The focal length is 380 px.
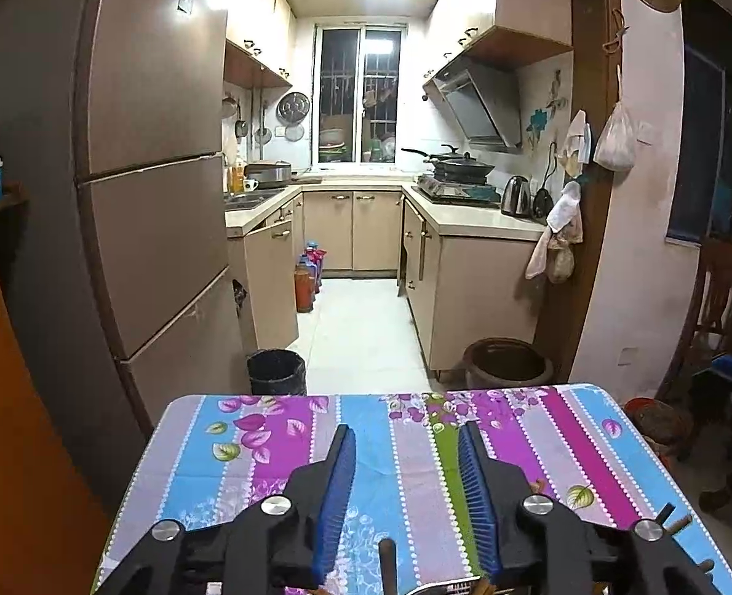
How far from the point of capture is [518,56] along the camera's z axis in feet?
5.050

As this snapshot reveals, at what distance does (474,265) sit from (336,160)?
219.9cm

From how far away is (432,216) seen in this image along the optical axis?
1630 mm

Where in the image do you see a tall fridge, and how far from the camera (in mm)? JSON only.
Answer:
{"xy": [149, 159], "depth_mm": 654}

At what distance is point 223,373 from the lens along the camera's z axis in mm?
1090

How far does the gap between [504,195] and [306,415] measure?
1619 mm

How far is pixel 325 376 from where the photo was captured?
188.9 cm

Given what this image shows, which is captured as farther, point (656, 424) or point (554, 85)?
point (554, 85)

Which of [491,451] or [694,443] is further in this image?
[694,443]

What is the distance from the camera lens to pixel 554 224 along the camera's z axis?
4.305 ft

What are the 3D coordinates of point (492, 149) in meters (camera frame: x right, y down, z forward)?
(0.785, -0.967, 2.215)

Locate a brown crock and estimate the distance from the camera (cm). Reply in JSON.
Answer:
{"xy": [506, 362], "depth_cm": 159.2}

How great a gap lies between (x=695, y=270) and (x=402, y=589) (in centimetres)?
184.9

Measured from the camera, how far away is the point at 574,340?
1395 millimetres

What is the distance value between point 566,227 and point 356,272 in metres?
2.045

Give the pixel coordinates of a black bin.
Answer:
(275, 370)

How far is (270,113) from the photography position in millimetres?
2957

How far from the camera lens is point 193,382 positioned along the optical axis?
0.882 metres

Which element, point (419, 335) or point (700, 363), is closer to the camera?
point (700, 363)

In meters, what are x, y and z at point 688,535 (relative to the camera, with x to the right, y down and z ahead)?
(0.413, 0.300, 0.279)

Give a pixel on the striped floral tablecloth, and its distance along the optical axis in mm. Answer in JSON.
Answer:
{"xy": [258, 449], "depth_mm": 479}
